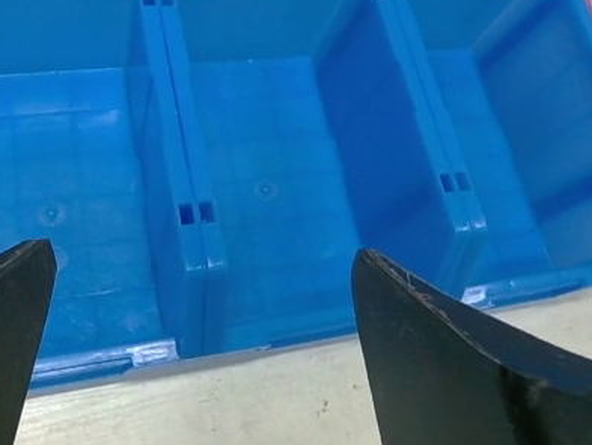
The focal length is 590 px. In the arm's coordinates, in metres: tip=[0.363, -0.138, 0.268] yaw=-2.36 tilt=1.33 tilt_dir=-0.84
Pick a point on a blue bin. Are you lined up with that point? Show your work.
Blue bin: pixel (573, 192)
Going straight down, the gripper lands at: (143, 369)
Error right in the picture ~ 0.301 m
Error up in the picture ~ 0.135 m
Picture right, in the arm's axes = (cos(yaw), sin(yaw)) = (cos(-2.36), sin(-2.36)) = (-0.710, -0.704)
Picture up, in the arm's axes = (-sin(yaw), cos(yaw)) = (0.704, -0.710)
Move = error right * picture right + error up * picture up = 0.301 * (-0.710, -0.704) + 0.135 * (0.704, -0.710) = (-0.119, -0.308) m
Goal = tip + move = (0.363, -0.138) + (-0.119, -0.308) = (0.244, -0.446) m
Length of the move = sqrt((-0.119)**2 + (-0.308)**2) = 0.330 m
Lined up (within 0.02 m)? 0.330 >= 0.02, so no
